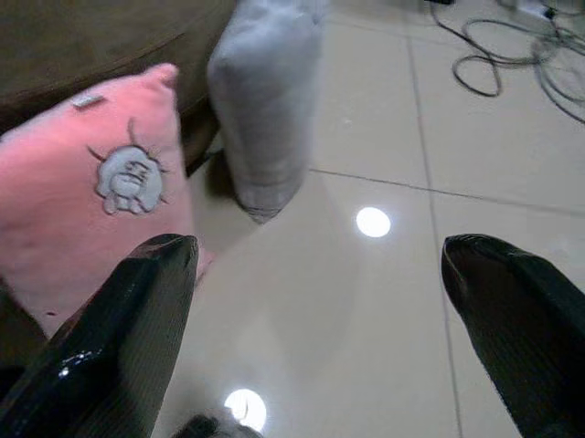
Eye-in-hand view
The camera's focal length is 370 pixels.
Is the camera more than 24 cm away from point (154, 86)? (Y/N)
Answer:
Y
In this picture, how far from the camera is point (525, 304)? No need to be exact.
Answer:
7 cm
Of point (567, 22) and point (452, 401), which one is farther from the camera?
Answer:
Point (567, 22)
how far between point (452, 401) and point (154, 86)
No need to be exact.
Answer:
62 cm
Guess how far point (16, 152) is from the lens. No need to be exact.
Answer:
30 cm
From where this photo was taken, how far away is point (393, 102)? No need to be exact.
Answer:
93 cm
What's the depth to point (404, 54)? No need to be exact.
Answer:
104 cm
